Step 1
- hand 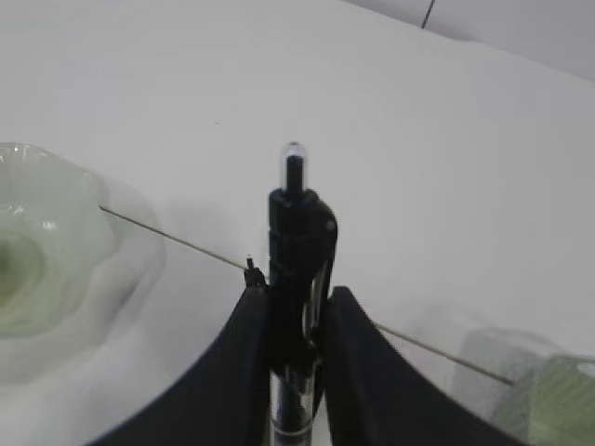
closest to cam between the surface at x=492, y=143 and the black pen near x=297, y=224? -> the black pen near x=297, y=224
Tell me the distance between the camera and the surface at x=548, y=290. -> 0.489 m
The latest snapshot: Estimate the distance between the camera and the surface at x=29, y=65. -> 0.574 m
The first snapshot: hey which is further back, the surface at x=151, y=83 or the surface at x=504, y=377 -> the surface at x=151, y=83
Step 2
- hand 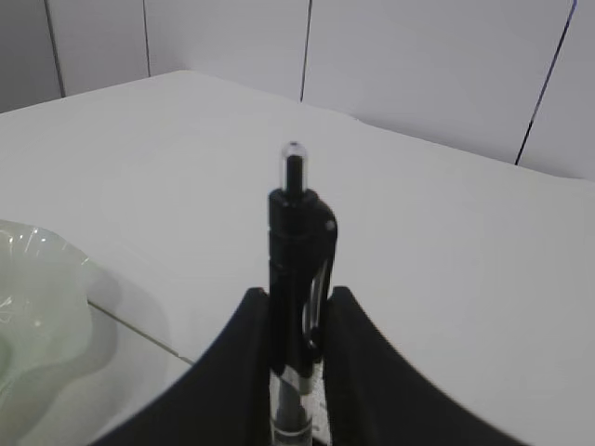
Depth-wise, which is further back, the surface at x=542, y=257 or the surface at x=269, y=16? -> the surface at x=269, y=16
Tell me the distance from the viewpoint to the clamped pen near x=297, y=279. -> 0.106 m
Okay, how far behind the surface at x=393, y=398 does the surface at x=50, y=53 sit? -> 1.173 m
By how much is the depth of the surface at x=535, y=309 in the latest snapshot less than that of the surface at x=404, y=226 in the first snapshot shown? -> 0.093 m
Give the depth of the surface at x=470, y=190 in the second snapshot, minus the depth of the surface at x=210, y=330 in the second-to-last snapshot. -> 0.215 m
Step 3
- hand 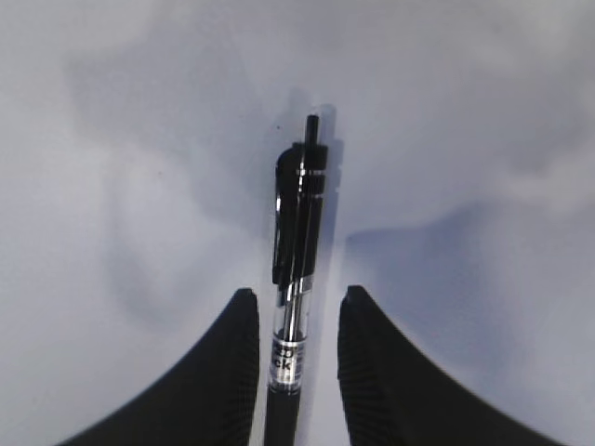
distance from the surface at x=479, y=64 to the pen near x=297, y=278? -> 0.086 m
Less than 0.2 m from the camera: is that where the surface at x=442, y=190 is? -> yes
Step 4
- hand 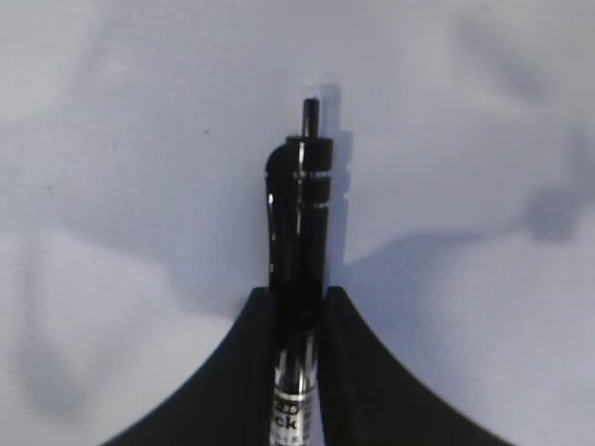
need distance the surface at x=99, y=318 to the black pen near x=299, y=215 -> 0.065 m
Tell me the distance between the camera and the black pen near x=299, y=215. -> 0.107 m
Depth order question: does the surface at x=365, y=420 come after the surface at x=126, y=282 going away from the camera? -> no
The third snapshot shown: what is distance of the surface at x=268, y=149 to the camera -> 0.151 m
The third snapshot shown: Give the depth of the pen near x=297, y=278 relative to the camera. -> 0.146 m
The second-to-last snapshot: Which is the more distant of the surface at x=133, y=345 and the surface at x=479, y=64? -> the surface at x=133, y=345
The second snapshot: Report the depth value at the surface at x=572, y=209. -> 0.593 m
